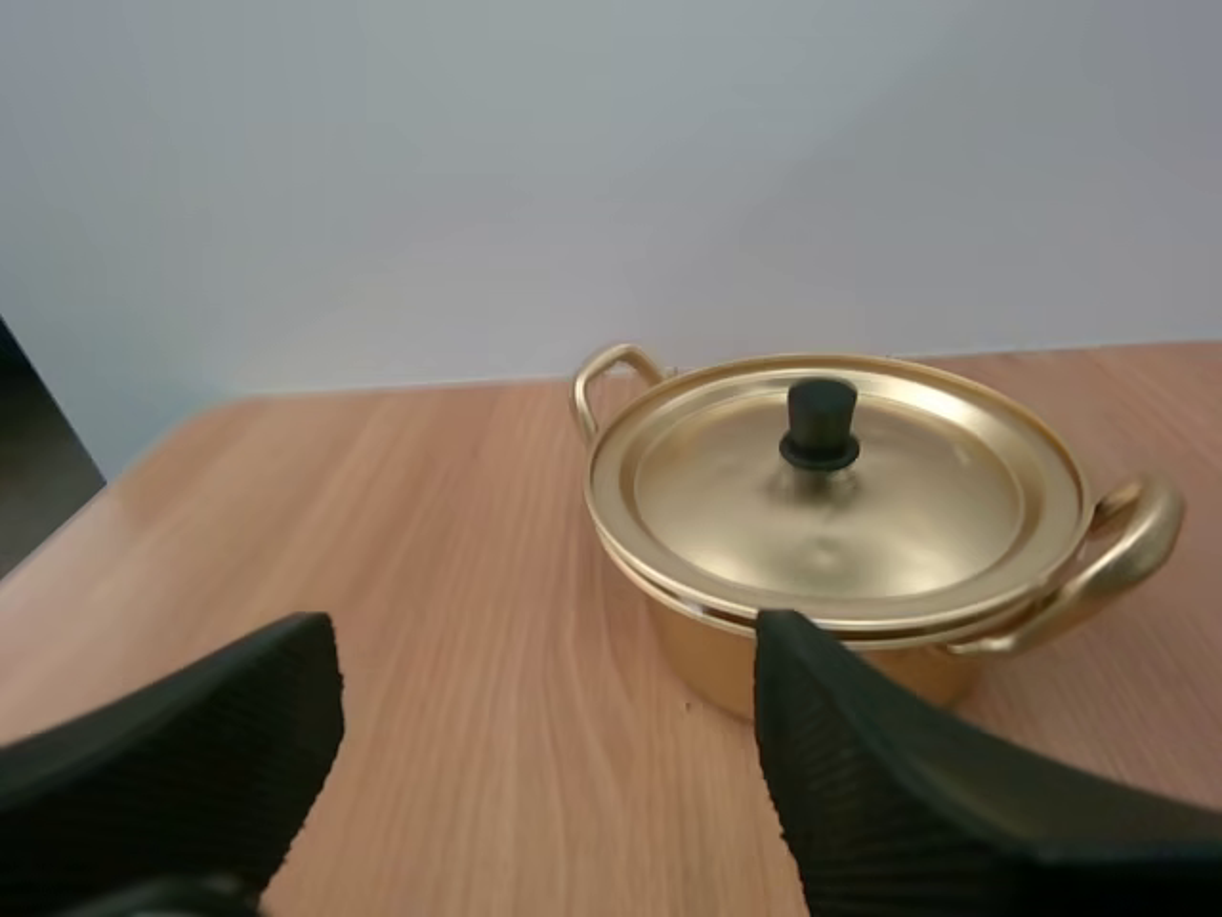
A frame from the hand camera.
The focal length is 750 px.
Q: I need to know whether the black knob is too wide for fingers that open to 3.2 centimeters. Is it? Return a boolean.
A: False
Q: Does the black knob need to be pushed right or left to be horizontally centred in the photo?
A: Left.
Q: Considering the location of the gold pot near column 884, row 497, what displacement along the camera's left/right, up/down and forward/back would the black knob near column 821, row 444 need to reach it? (in cm)
A: 1.8 centimeters right, 1.8 centimeters down, 1.0 centimeters back.
